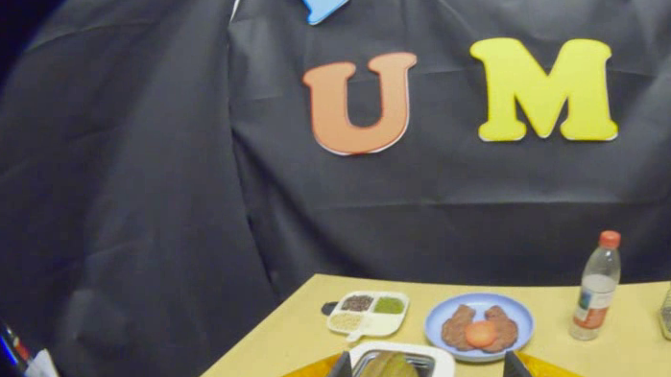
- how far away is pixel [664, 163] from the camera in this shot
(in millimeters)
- About 441 mm from the camera.
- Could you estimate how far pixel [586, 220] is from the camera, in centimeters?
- Pixel [586, 220] sits about 58.5 cm away.
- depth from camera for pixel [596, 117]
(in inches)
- 21.4 in or so.
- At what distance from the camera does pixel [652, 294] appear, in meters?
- About 0.368 m from the camera.
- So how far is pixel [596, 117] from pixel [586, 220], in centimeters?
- It comes to 31.3 cm.
